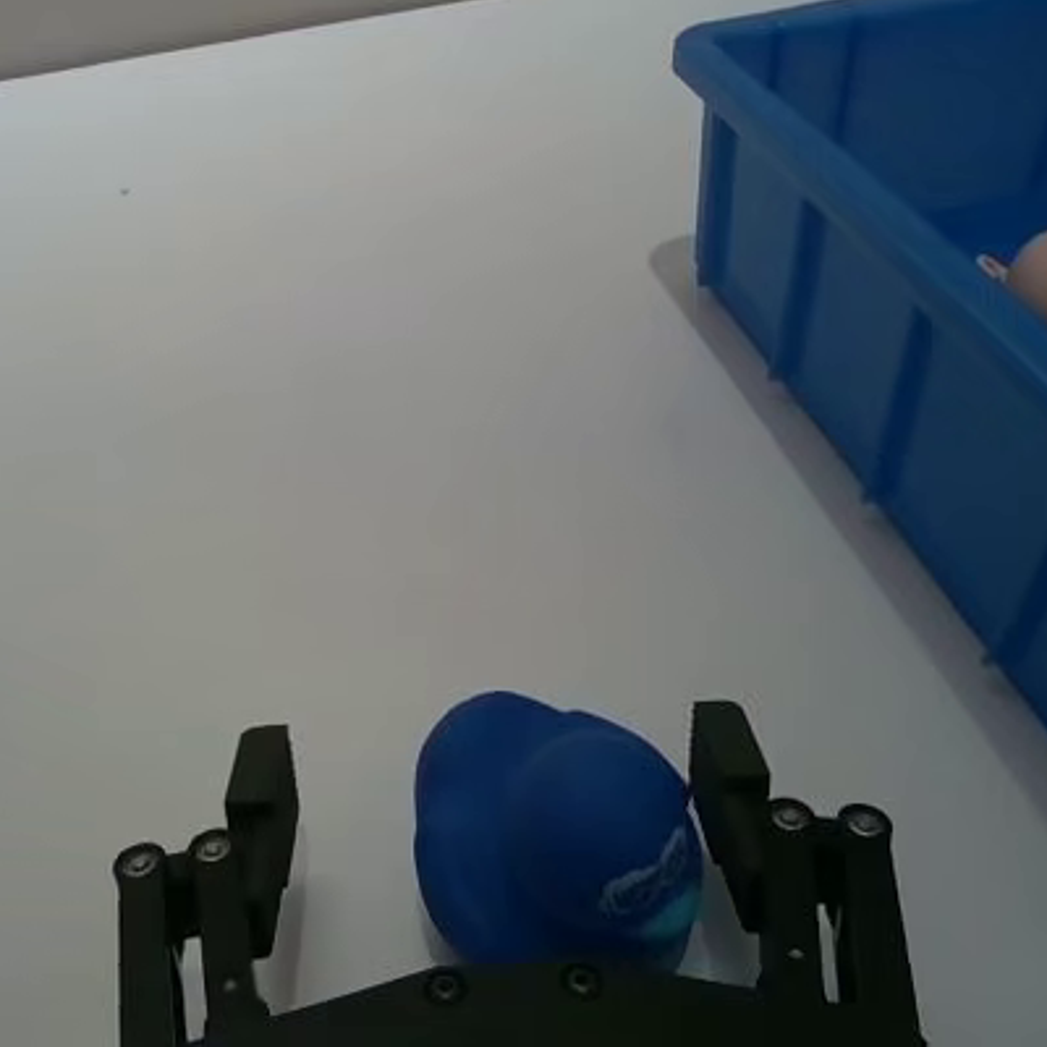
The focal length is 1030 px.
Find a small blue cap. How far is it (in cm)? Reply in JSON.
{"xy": [548, 825], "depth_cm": 14.1}
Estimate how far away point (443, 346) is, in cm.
28.2
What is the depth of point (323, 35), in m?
0.447
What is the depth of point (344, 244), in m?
0.320
